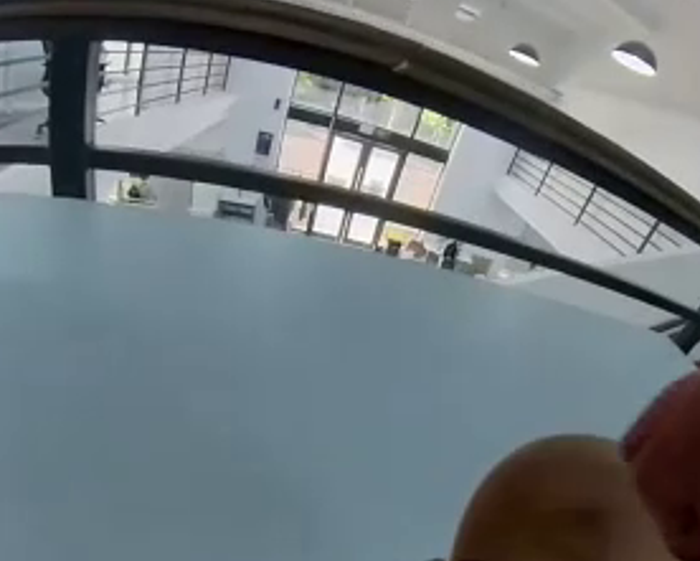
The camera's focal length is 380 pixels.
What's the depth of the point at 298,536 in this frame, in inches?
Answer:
About 7.2 inches
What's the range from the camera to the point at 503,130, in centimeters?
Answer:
About 54.7 centimeters
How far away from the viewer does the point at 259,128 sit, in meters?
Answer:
About 7.004 meters
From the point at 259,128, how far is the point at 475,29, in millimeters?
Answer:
About 3890 millimeters
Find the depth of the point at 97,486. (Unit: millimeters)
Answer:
About 184 millimeters
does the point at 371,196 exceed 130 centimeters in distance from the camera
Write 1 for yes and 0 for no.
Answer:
0
